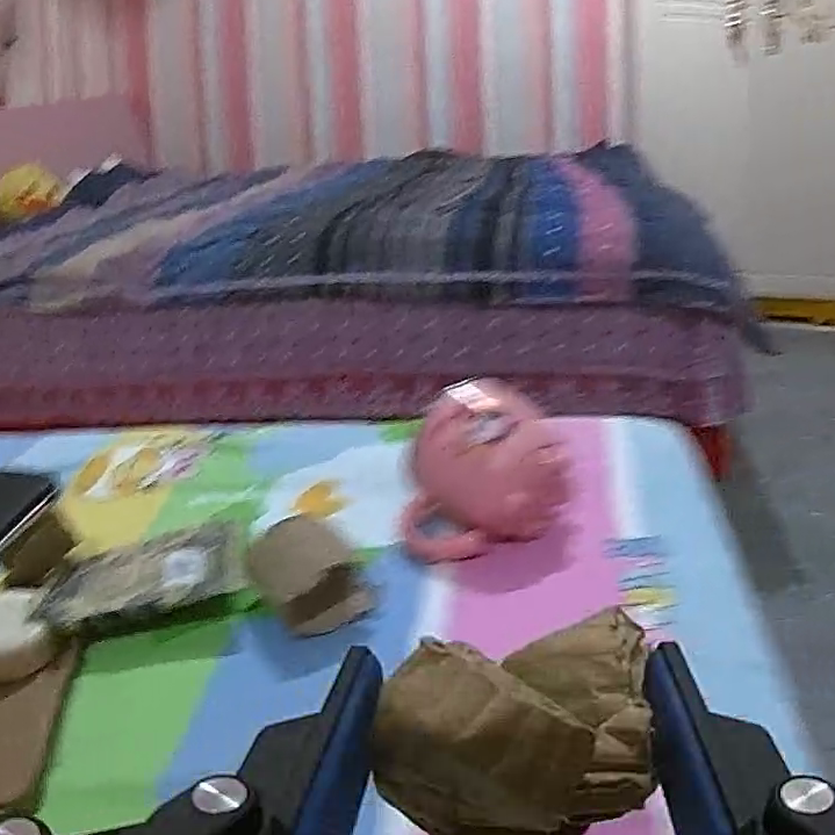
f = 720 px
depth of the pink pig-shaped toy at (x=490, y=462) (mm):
375
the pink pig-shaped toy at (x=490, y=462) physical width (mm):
88
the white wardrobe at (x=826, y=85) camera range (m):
2.031
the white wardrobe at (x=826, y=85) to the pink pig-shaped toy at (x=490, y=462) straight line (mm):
2392
